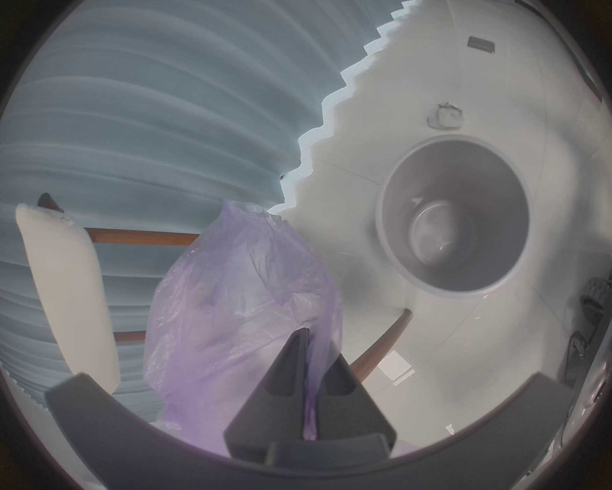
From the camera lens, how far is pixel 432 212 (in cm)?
37.0

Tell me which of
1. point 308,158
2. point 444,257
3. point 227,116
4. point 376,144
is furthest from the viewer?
point 308,158

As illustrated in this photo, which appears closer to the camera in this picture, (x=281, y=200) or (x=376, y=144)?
(x=376, y=144)

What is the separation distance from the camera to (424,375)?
0.337m

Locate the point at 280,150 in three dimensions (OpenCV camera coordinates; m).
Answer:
(-0.104, -0.387, 0.616)

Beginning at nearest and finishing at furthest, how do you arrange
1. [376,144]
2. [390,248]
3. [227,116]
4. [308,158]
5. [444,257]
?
[390,248], [444,257], [227,116], [376,144], [308,158]

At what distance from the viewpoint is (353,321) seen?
0.522 metres

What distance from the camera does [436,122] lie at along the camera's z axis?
346 millimetres

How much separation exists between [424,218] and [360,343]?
437 mm

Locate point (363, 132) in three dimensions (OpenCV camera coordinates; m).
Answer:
(0.223, -0.436, 0.545)

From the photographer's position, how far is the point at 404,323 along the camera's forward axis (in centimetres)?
31.6

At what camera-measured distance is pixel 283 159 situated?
26.68 inches

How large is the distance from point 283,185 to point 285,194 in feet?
0.158

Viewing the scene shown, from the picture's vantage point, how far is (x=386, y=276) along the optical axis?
0.463 meters

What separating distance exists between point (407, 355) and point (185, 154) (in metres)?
0.946

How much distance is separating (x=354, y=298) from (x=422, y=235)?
289 millimetres

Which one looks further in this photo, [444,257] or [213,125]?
[213,125]

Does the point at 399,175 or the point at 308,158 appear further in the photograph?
the point at 308,158

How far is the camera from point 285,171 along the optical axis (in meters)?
0.748

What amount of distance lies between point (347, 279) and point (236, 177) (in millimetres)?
565

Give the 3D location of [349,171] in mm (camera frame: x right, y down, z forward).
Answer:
(166, -280, 581)

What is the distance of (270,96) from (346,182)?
0.438 m

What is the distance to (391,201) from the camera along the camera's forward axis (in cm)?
27.5
